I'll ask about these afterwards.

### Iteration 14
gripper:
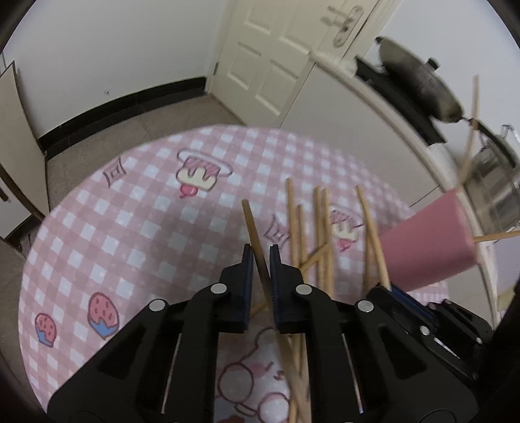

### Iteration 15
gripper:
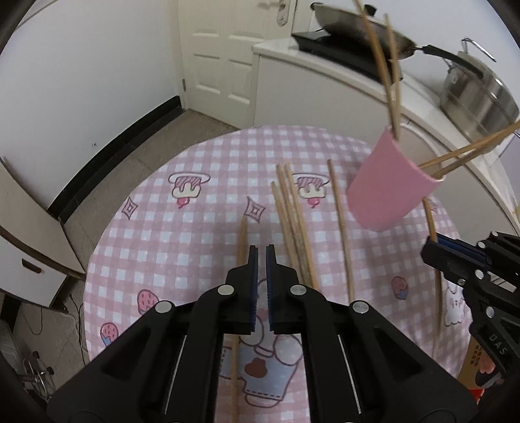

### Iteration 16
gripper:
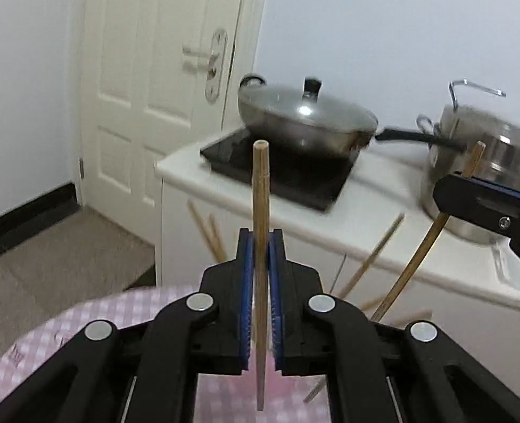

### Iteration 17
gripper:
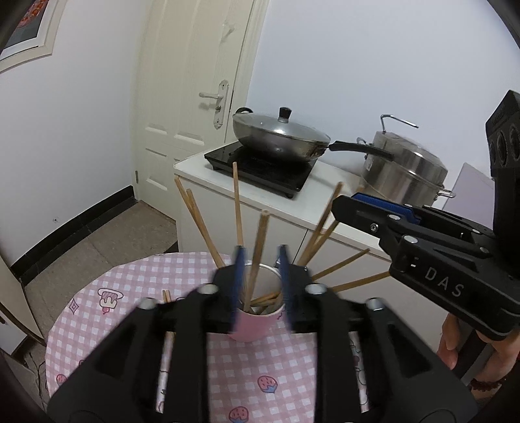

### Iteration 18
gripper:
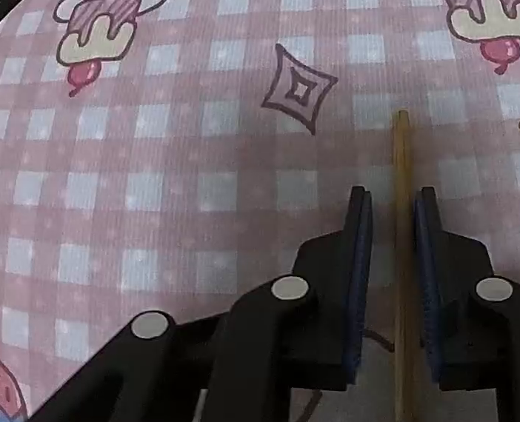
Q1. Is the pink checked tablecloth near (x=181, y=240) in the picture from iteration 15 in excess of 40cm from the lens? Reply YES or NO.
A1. NO

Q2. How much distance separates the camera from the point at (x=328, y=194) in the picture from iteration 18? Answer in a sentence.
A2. Judging by eye, the point at (x=328, y=194) in the picture from iteration 18 is 13.2cm from the camera.

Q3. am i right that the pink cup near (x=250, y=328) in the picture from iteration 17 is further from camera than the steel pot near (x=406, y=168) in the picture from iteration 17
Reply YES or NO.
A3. NO

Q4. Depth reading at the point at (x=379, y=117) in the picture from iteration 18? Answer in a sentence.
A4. The point at (x=379, y=117) in the picture from iteration 18 appears at a camera distance of 13.5cm.

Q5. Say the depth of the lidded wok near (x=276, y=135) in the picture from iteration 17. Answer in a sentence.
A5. The camera is separated from the lidded wok near (x=276, y=135) in the picture from iteration 17 by 49.1cm.

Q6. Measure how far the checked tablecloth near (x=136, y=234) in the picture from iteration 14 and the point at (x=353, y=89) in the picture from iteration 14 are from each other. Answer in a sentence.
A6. A straight line from the checked tablecloth near (x=136, y=234) in the picture from iteration 14 to the point at (x=353, y=89) in the picture from iteration 14 would be 43.5cm long.

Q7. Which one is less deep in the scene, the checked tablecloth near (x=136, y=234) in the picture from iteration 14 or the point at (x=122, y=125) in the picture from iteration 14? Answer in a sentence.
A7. Between the checked tablecloth near (x=136, y=234) in the picture from iteration 14 and the point at (x=122, y=125) in the picture from iteration 14, the one that comes first in depth is the checked tablecloth near (x=136, y=234) in the picture from iteration 14.

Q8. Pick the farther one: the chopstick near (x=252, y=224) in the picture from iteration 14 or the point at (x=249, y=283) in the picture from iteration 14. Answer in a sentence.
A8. Of the chopstick near (x=252, y=224) in the picture from iteration 14 and the point at (x=249, y=283) in the picture from iteration 14, the one farther from the camera is the chopstick near (x=252, y=224) in the picture from iteration 14.

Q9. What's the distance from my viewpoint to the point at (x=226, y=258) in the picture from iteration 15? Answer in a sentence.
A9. The point at (x=226, y=258) in the picture from iteration 15 has a depth from the camera of 19.0cm.

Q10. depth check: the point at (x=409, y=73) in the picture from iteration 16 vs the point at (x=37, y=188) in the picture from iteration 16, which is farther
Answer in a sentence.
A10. Ranking the point at (x=409, y=73) in the picture from iteration 16 and the point at (x=37, y=188) in the picture from iteration 16 by depth, the farther comes out as the point at (x=37, y=188) in the picture from iteration 16.

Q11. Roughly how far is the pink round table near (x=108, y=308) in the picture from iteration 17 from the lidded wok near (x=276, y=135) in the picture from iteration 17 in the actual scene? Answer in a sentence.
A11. distance from the pink round table near (x=108, y=308) in the picture from iteration 17 to the lidded wok near (x=276, y=135) in the picture from iteration 17 is roughly 52.2cm

